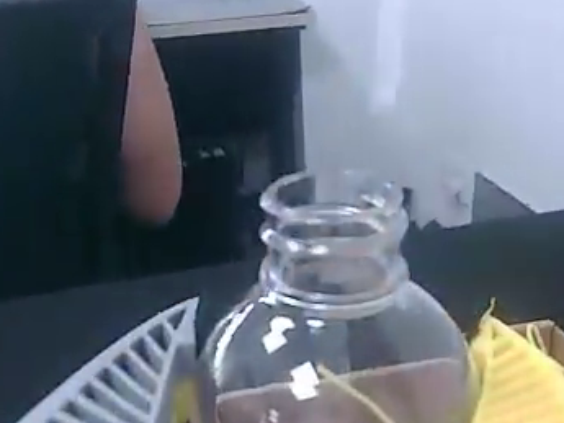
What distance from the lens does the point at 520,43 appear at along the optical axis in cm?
125.3

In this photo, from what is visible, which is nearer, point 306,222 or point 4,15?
point 306,222

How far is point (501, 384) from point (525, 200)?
127.1 cm

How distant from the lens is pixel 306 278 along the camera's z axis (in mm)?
108

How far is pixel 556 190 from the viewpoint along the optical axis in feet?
4.02

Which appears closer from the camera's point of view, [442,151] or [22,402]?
[22,402]

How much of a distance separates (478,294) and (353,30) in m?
1.46

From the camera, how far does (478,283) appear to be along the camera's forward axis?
0.47 m

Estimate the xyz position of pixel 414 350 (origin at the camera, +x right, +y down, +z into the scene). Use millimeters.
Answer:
(19, 20, 107)

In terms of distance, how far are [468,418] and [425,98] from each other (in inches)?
61.55

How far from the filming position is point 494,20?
1.31 metres

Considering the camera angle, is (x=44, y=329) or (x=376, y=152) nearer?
(x=44, y=329)

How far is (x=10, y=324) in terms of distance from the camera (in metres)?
0.45

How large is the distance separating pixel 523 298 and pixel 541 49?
0.86 meters

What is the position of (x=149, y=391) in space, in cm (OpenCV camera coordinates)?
(-1.8, 2.5, 10.3)

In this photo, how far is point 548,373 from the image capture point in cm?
10.7

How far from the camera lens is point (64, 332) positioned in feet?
1.43
